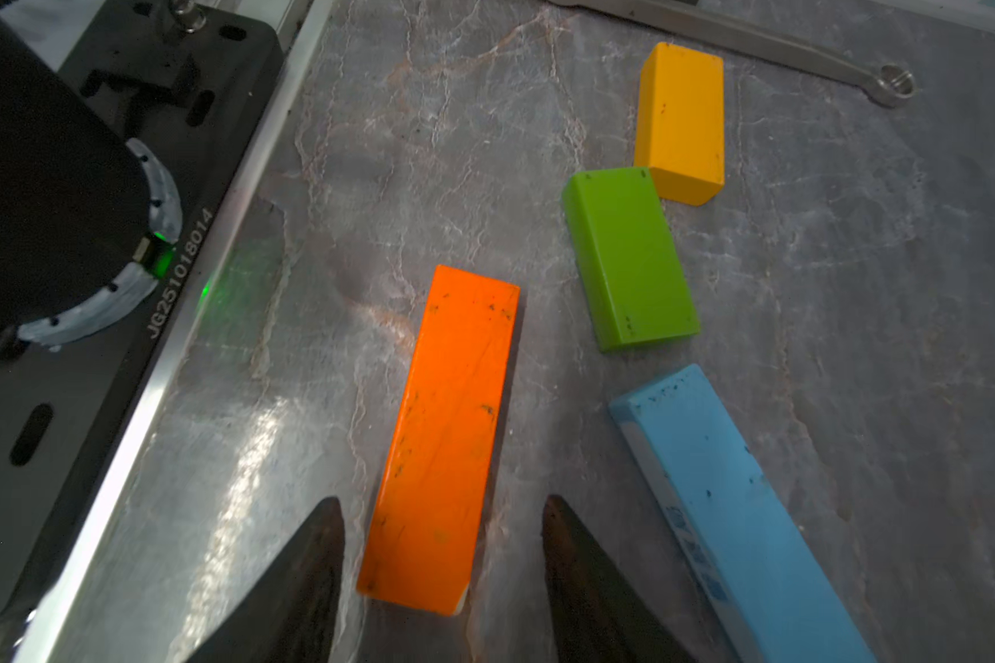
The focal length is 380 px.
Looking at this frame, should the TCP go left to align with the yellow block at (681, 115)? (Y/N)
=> N
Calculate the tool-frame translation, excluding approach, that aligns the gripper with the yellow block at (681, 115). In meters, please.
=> 0.092 meters right, 0.084 meters up
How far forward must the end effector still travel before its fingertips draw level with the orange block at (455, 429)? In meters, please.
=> 0.024 meters
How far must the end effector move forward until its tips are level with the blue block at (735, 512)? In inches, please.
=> 0.5 inches
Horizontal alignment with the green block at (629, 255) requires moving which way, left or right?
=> right
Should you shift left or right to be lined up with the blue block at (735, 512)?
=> right
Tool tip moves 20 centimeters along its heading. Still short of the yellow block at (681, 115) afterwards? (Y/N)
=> N
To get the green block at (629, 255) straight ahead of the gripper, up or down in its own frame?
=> up
